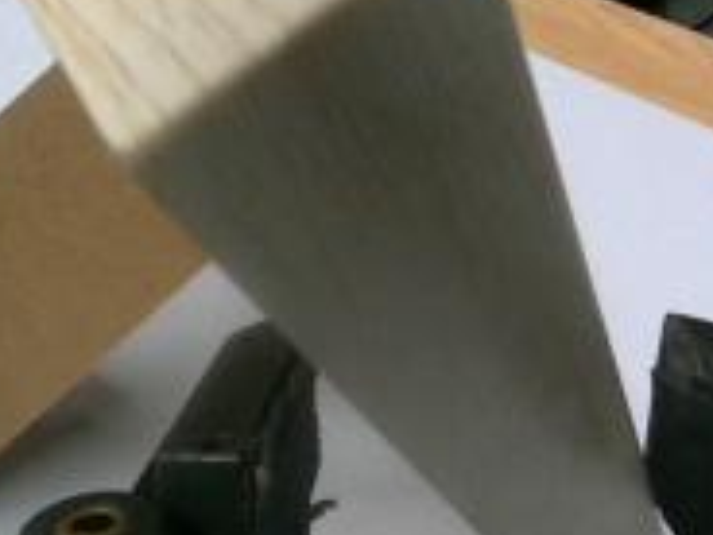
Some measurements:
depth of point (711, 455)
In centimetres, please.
Roughly 8.0 centimetres.
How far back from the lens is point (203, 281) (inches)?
Estimated at 11.8 inches.
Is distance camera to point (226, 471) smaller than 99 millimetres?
Yes
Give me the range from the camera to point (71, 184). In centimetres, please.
It's roughly 16.0 centimetres from the lens.
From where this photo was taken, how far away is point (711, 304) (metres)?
The depth is 0.277 metres.
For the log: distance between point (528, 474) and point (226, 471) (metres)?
0.030 metres
